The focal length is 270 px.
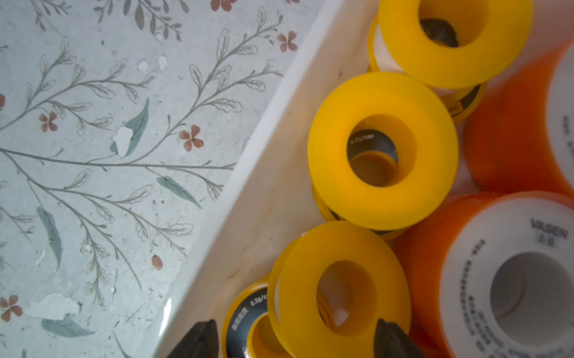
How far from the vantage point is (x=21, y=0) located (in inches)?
6.81

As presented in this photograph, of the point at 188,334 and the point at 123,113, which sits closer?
the point at 188,334

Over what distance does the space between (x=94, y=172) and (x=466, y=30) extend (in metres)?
0.208

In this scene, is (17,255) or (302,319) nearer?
(302,319)

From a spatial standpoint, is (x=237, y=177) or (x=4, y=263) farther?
(x=4, y=263)

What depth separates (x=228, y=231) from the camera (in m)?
0.098

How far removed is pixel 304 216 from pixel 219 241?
2.57 inches

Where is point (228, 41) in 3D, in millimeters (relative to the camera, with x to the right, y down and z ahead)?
(-35, -76, 163)

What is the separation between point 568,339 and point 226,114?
0.577 feet

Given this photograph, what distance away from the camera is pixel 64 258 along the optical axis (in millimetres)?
161

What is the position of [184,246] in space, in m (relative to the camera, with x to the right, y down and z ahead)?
(-0.058, 0.036, 0.157)

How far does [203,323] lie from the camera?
92mm

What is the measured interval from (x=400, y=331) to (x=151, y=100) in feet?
0.546

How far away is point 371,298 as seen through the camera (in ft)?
0.368

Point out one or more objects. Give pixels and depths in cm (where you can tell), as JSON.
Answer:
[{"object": "black-ringed spool", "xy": [263, 350], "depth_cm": 12.9}, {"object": "wall", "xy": [271, 116], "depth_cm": 8.9}, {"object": "tilted yellow spool", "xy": [342, 304]}]

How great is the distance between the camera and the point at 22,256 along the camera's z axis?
16.3 centimetres

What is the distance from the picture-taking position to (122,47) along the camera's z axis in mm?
167

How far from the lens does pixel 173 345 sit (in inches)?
3.71
